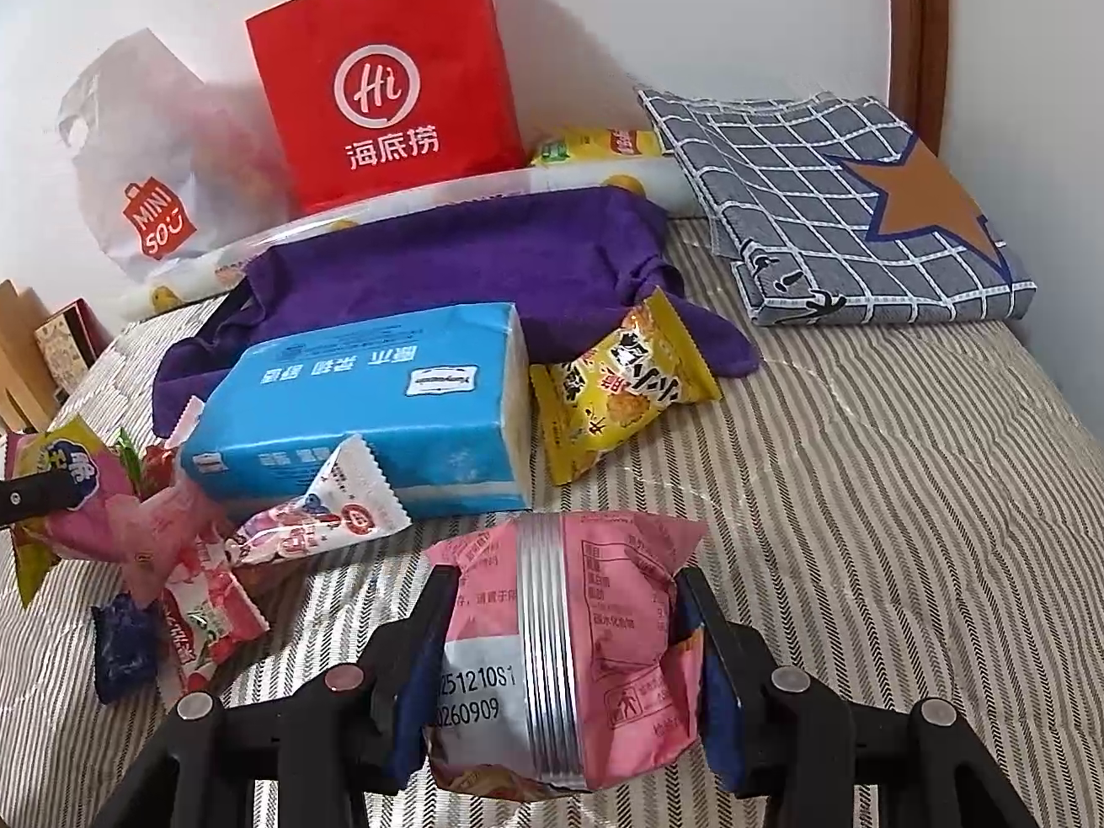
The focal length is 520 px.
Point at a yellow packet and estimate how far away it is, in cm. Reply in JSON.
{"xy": [573, 146], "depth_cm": 45.6}
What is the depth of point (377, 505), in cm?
18.2
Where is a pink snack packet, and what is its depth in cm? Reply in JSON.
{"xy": [568, 690], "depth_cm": 8.5}
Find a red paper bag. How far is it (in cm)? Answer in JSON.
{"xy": [386, 77], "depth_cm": 35.6}
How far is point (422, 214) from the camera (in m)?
0.399
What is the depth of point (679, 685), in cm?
8.8
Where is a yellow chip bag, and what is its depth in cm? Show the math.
Position in the image: (596, 401)
Opposite edges: (540, 426), (692, 341)
Size in pixels = √((692 − 540)² + (426 − 341)²) = 174 px
Physical size ≈ 8.0 cm
Distance = focal length × physical size ÷ size in pixels = 520 × 8.0 ÷ 174 = 23.9 cm
